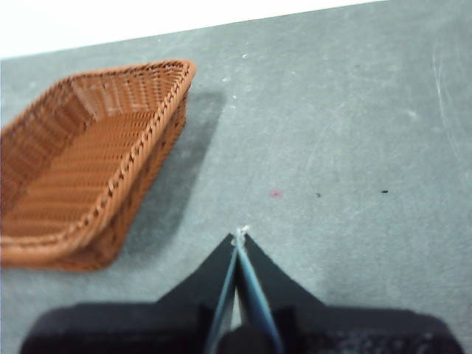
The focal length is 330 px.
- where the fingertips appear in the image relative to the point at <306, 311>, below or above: above
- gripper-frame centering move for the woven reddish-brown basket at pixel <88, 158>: left 17.9cm and down 5.1cm
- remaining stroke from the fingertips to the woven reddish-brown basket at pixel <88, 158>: 25.8cm
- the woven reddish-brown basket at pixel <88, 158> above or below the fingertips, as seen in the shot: above
